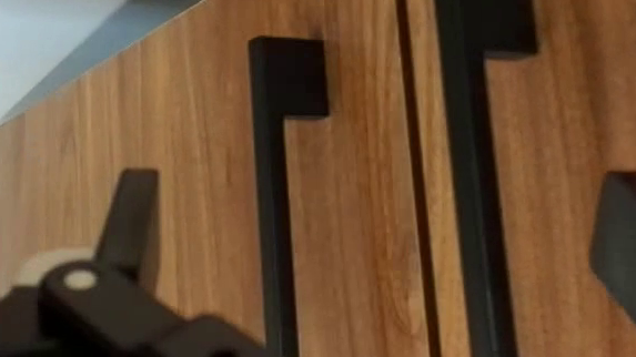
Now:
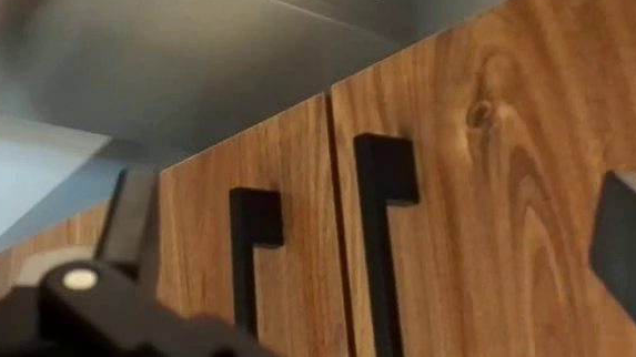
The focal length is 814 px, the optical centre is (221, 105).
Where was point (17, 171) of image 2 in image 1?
[42, 22]
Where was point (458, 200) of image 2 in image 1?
[608, 47]
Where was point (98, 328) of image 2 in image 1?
on the gripper
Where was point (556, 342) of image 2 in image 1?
out of view
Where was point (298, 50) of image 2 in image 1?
out of view
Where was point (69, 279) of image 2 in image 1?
on the gripper
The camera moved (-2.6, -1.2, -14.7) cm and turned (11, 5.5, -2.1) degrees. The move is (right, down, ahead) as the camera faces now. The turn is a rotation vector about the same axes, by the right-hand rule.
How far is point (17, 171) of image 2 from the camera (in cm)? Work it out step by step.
Match in image 1: (42, 22)
Lens distortion: small
Corrected for the turn = (42, 22) rotated by (-11, -5.5, 2.1) degrees = (-41, 171)
Parallax in x = -41 - 17 = -58 px
Pixels from centre = -41 - 221 = -262 px
Depth = (focal length × move right - pixels from centre × move ahead) / parallax = (814 × (-2.6) - (-262) × (-14.7)) / (-58) = (-2116.4 - 3851.4) / (-58) = -5967.8 / (-58) = 102.9 cm
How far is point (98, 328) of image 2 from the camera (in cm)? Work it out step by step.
Match in image 1: it moves with the camera, so can't triangulate
Estimated depth ≈ 10.4 cm
